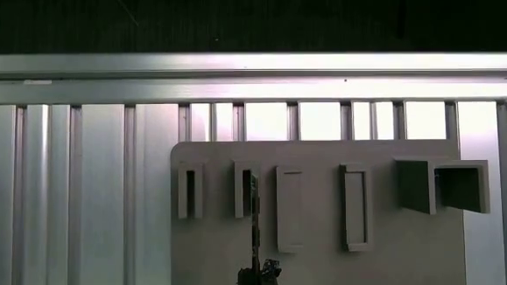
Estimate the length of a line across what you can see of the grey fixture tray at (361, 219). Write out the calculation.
Actual size ≈ 20.6 cm
Edges: (171, 242), (462, 240)
Size in the image = √((462 - 171)² + (242 - 240)²) = 291 px
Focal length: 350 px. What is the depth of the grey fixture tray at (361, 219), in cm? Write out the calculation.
Distance = focal length × actual size / size in the image = 350 × 20.6 / 291 = 24.8 cm
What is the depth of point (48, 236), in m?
0.243
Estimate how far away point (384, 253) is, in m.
0.242
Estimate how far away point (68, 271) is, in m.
0.242
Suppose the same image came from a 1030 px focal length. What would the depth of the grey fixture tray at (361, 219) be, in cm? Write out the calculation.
Distance = focal length × actual size / size in the image = 1030 × 20.6 / 291 = 72.9 cm
